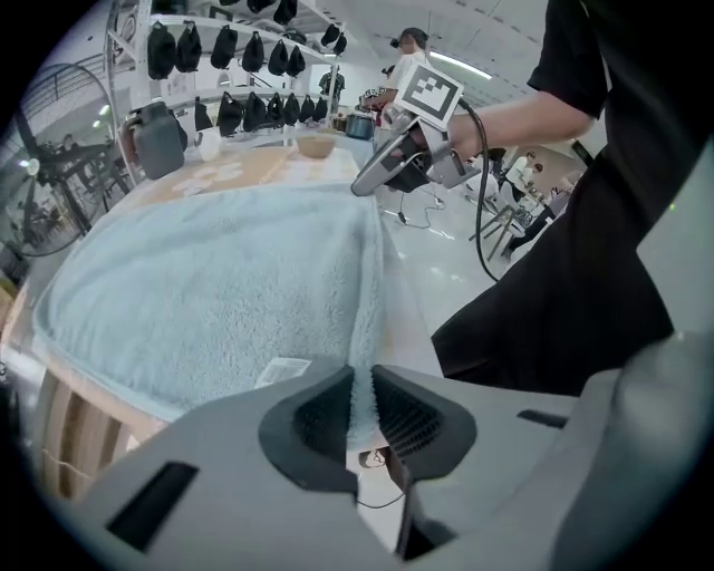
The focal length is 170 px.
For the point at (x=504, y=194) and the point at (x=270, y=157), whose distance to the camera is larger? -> The point at (x=504, y=194)
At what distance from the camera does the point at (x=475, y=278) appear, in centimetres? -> 150.6 cm
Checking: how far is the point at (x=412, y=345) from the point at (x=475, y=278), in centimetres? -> 178.9 cm
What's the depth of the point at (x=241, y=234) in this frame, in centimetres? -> 17.0 cm
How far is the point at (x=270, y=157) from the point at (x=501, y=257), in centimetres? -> 257.4 cm
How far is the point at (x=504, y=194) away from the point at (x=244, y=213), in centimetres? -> 215.7 cm
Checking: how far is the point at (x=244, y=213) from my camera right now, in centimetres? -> 18.9 cm
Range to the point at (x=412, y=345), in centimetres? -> 13.4 cm
